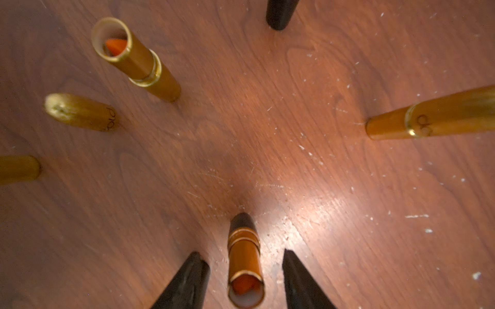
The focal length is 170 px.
Distance and direction, both horizontal and vertical, from the gripper's aim to the gold lipstick located at (138,61)? Measure in mm. Answer: left by 51 mm, then up by 90 mm
What is the forward (approach-axis) distance from the jaw tips to the gold lipstick located at (138,61)? Measure in mm. Answer: around 33 mm
